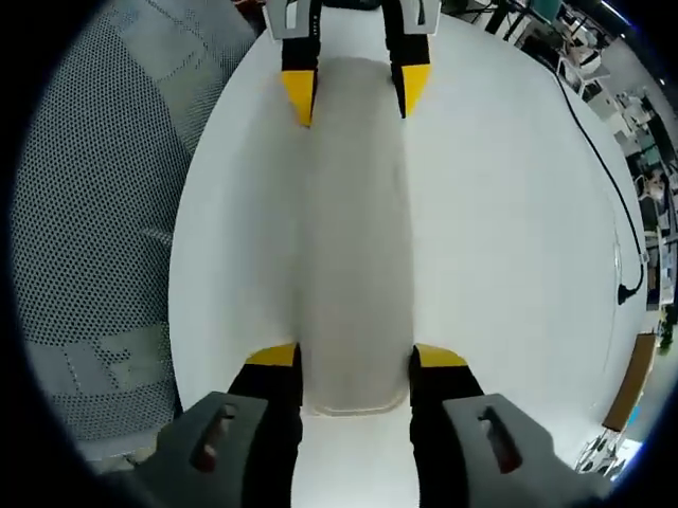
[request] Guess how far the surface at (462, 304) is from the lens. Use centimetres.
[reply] Maybe 13.4 cm.
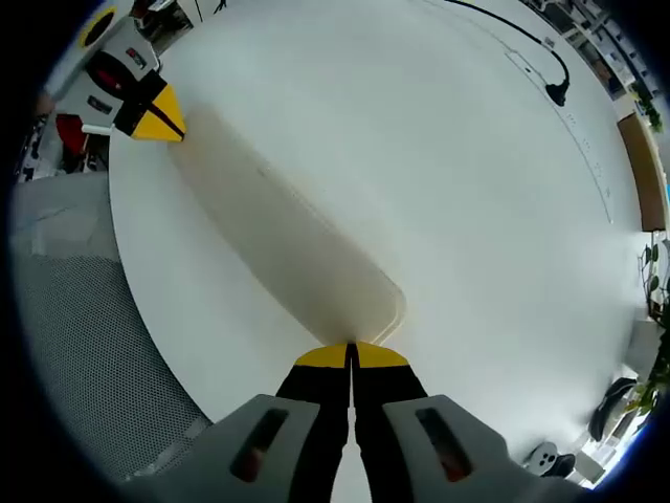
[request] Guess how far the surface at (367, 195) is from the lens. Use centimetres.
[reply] Maybe 15.4 cm.
